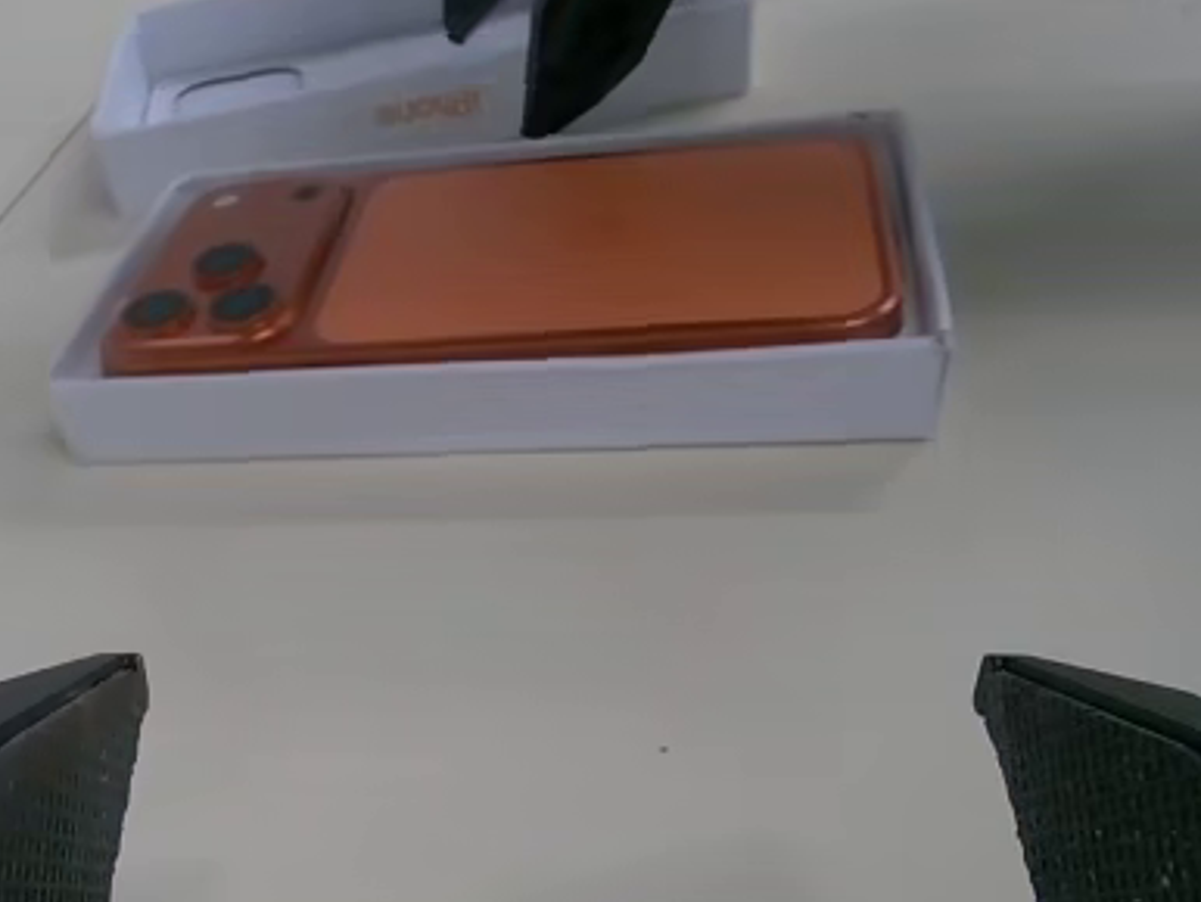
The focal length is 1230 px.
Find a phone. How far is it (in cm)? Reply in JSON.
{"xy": [720, 241], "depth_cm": 24.0}
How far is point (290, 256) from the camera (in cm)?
26.2
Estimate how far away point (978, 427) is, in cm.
22.2
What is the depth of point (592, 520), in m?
0.222
